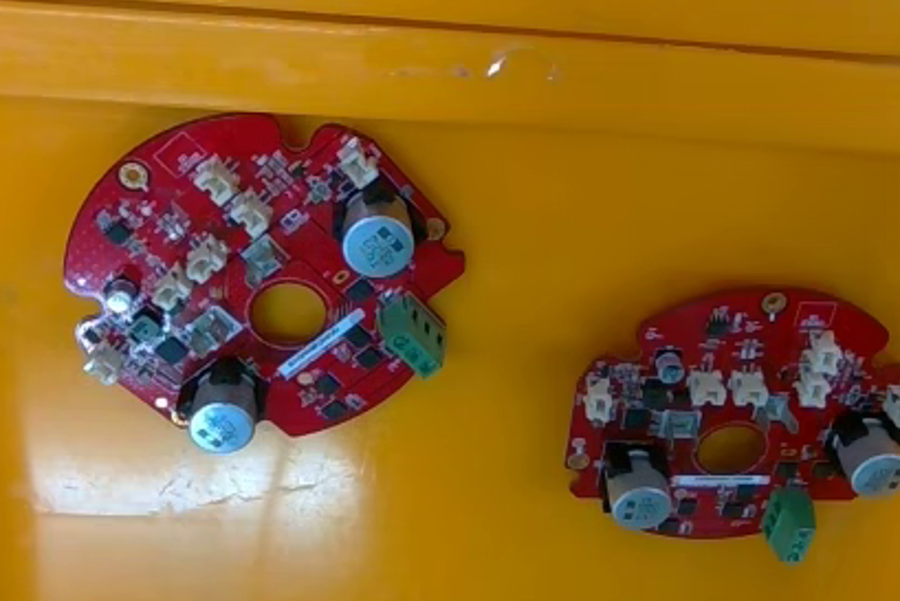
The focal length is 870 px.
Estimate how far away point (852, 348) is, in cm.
22.1
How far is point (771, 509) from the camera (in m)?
0.248
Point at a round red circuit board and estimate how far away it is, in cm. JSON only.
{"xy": [190, 199], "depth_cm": 19.7}
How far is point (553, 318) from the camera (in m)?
0.228
